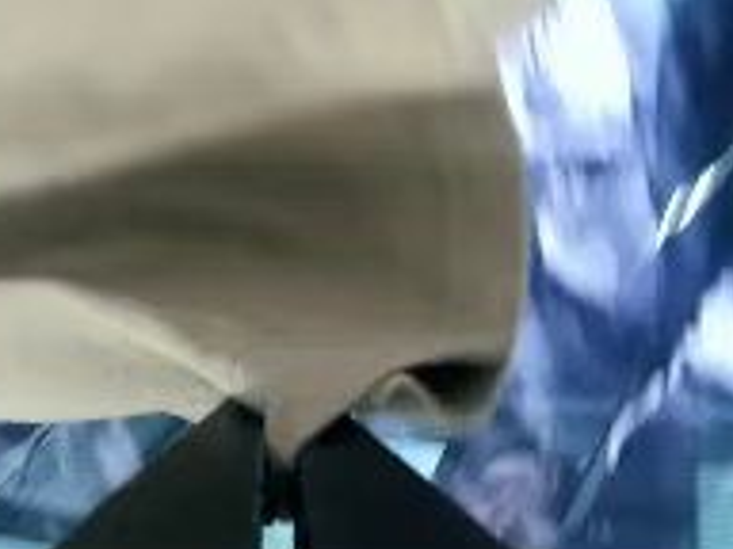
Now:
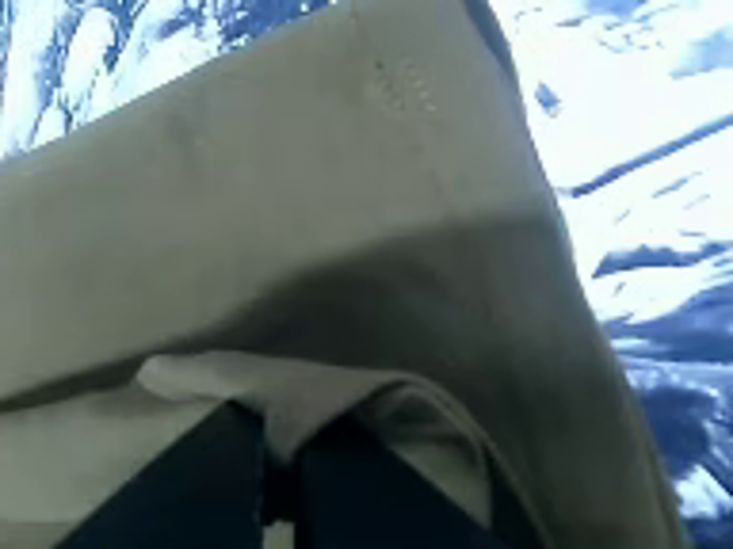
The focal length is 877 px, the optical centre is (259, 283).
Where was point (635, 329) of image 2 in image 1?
out of view
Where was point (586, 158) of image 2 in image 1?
out of view
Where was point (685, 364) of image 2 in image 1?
out of view
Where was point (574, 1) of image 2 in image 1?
out of view
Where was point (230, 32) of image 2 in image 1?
out of view
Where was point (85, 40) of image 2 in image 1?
out of view
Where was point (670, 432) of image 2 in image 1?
out of view
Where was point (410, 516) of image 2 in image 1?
on the gripper
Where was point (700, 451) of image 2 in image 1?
out of view
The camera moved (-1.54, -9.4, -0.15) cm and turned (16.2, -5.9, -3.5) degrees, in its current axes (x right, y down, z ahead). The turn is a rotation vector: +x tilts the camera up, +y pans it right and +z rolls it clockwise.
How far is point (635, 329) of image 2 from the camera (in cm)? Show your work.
In image 1: out of view, so can't triangulate
Estimated depth ≈ 18.8 cm
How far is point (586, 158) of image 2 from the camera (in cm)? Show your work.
In image 1: out of view, so can't triangulate
Estimated depth ≈ 18.4 cm
